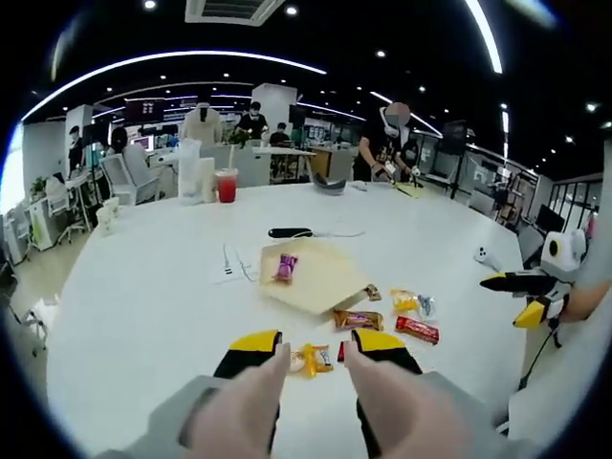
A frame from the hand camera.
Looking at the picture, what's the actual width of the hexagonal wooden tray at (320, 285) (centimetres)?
Approximately 20.3 centimetres.
